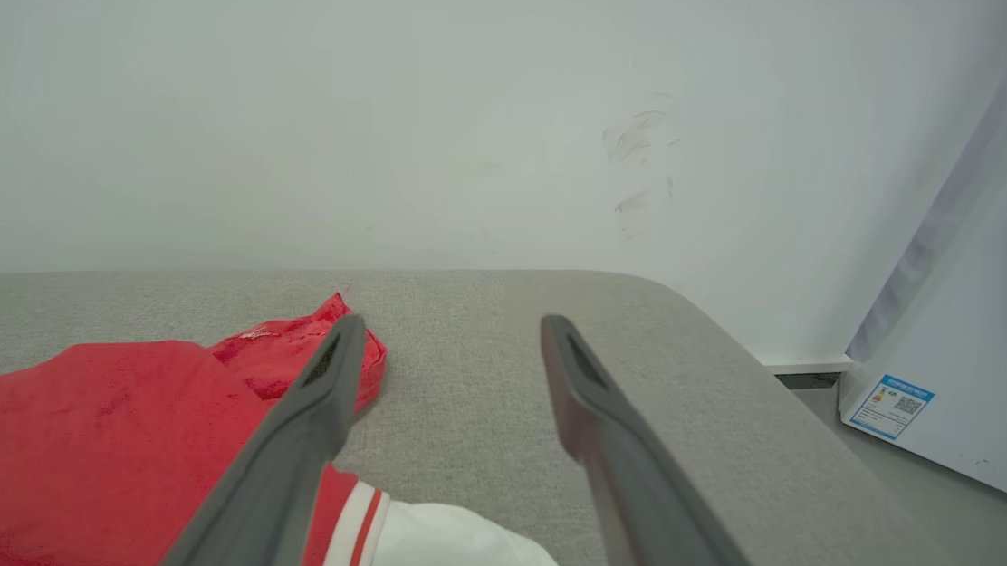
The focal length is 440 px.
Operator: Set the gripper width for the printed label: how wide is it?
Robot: roughly 0.099 meters
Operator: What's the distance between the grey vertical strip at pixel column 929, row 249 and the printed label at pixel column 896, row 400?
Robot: roughly 0.250 meters
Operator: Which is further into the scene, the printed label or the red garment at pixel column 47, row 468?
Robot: the printed label
